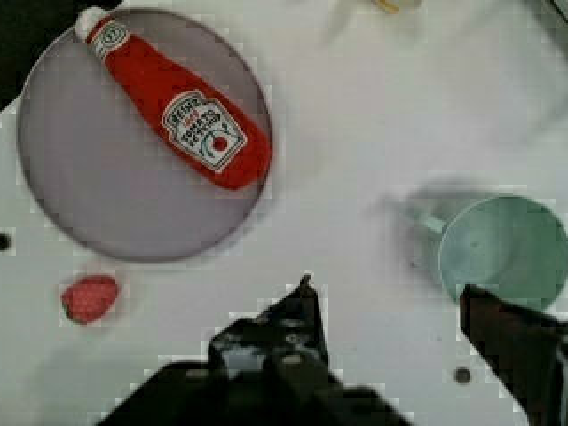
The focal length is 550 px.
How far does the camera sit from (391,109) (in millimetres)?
563

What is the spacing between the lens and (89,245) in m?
0.542

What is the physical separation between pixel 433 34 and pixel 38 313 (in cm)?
49.4

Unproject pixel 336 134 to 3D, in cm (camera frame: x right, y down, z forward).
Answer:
(5.4, -8.1, 56.0)

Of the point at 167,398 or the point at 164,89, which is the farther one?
the point at 164,89

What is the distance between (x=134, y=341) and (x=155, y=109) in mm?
233

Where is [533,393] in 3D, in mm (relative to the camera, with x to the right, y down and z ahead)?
(64, 46, 140)

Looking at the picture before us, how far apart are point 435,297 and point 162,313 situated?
277 mm

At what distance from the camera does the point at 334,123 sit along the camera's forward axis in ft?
1.840

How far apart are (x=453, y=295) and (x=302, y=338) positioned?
0.467 m

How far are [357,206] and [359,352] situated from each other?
5.83 inches

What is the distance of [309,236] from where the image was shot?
557 mm

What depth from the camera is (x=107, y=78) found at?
1.815ft

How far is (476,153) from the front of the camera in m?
0.563

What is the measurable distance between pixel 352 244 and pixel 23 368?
0.353 m

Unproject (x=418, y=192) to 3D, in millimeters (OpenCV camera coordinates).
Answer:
(137, -21, 561)

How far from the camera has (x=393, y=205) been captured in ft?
1.834

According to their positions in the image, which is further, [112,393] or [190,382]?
[112,393]

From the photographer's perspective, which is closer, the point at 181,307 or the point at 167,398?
the point at 167,398

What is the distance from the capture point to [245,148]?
50.9 centimetres

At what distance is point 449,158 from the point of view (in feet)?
1.846
